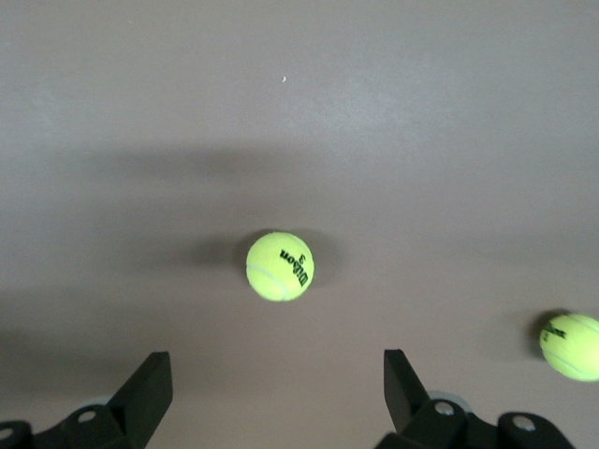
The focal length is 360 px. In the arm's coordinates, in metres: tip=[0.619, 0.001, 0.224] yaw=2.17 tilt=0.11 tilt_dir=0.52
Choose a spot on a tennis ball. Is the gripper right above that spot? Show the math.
Tennis ball: at (279, 264)
Where the gripper would land: (290, 243)
Gap right in the image ≈ -0.010 m
Gap up in the image ≈ -0.015 m
Image right, in the arm's axes = (cos(yaw), sin(yaw)) = (cos(2.17), sin(2.17)) = (-0.564, 0.826)
Image up, in the arm's axes = (-sin(yaw), cos(yaw)) = (-0.826, -0.564)
Move = gap right × image right + gap up × image up = -0.010 × (-0.564, 0.826) + (-0.015) × (-0.826, -0.564) = (0.018, 0.000) m
Target = tip + move = (0.619, 0.001) + (0.018, 0.000) = (0.637, 0.001) m
Length of the move = √(0.018² + 0.000²) = 0.018 m
Lined up (within 0.02 m)? 0.018 < 0.02, so yes
